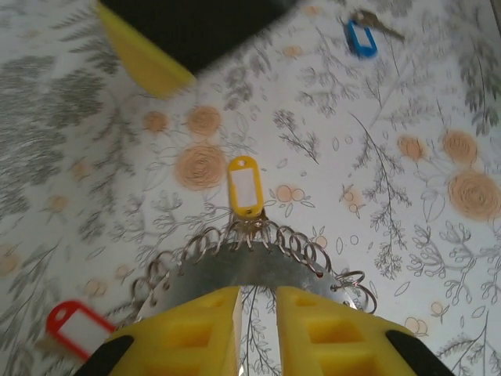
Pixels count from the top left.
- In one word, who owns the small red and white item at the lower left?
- Unknown
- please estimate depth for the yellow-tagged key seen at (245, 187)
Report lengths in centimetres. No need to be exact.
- 22 centimeters, roughly.
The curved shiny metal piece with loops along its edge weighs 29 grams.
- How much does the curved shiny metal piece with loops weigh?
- 29 grams
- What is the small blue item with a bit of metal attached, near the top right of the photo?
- It is a blue plastic key tag with a key on it.
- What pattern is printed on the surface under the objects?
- Orange flowers and grey leafy sprigs
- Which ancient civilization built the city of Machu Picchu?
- The Inca
